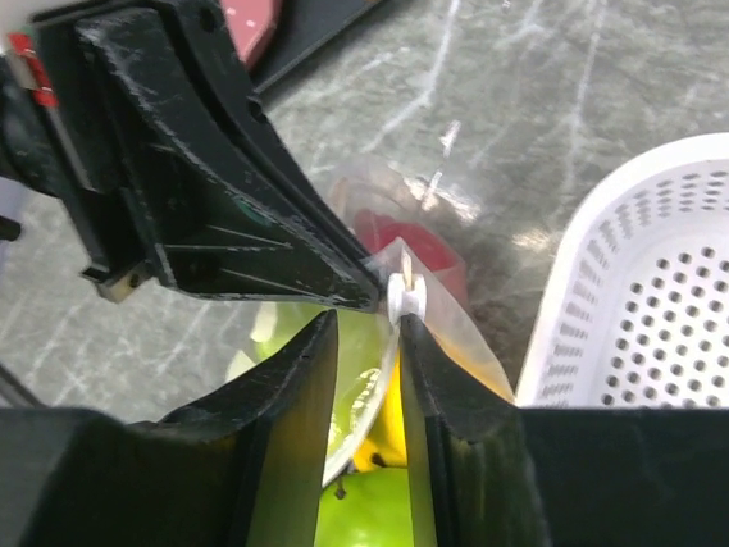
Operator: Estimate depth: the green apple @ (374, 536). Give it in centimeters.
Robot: 22.4 cm.
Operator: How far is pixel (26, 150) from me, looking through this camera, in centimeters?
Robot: Close to 18.1 cm.
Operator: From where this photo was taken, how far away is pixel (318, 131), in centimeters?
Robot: 42.8 cm.
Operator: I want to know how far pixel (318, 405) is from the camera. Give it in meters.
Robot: Somewhere near 0.117 m.
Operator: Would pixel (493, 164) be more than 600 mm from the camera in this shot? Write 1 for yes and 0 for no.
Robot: 0
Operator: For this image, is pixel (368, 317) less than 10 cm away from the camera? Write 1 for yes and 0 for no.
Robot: 0
